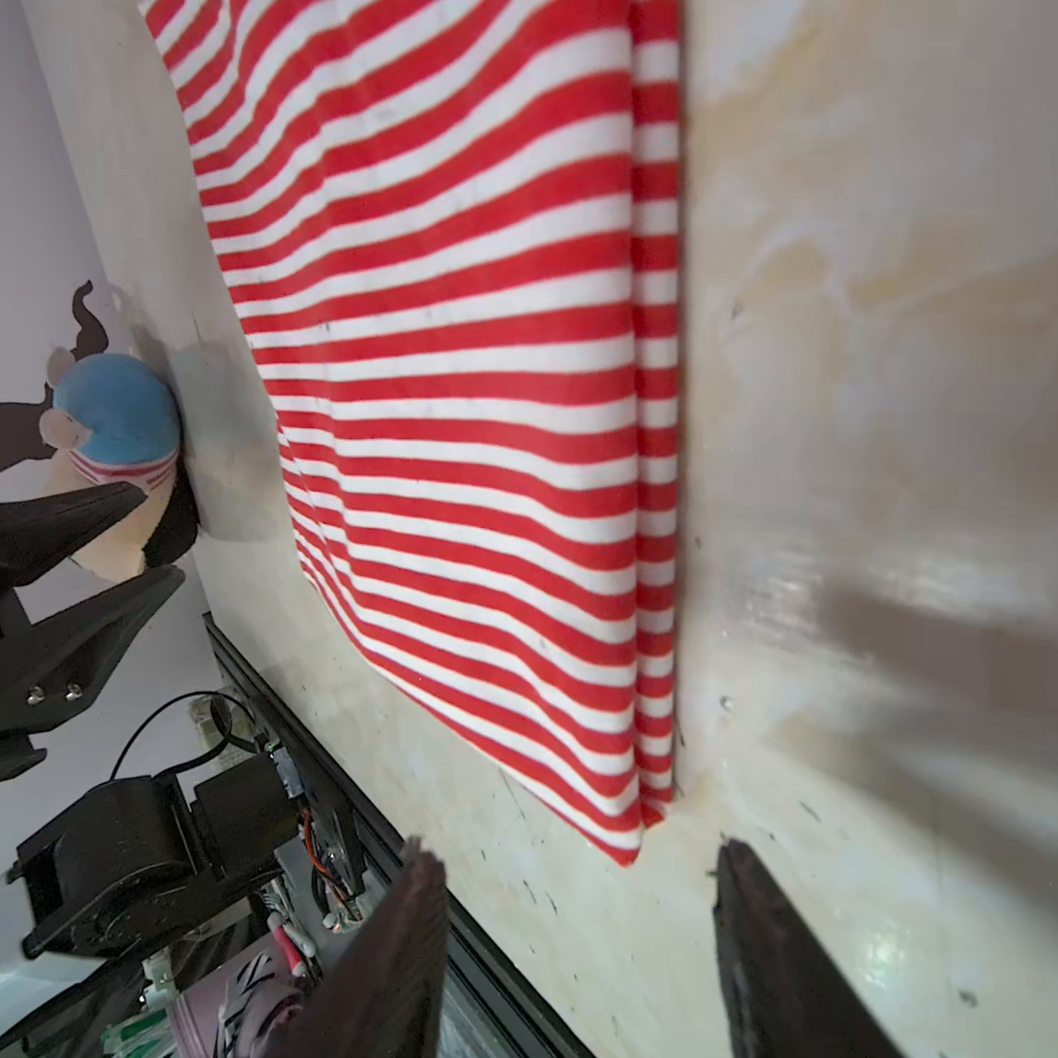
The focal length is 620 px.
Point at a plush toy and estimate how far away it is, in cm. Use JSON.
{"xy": [108, 424], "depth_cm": 42.6}
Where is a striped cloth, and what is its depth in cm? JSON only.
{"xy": [433, 151], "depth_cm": 11.6}
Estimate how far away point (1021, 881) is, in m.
0.087
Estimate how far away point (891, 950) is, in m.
0.108
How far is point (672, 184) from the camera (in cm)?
9.5
